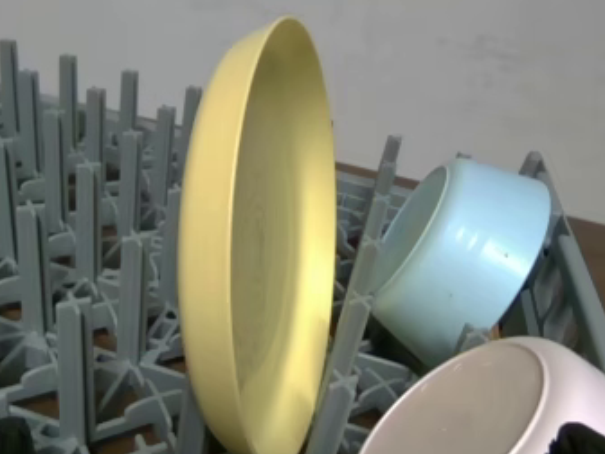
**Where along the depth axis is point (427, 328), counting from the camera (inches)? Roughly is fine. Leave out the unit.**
11

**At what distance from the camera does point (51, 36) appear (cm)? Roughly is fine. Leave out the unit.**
61

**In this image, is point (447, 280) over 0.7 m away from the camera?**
No.

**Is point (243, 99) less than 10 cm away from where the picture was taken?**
No.

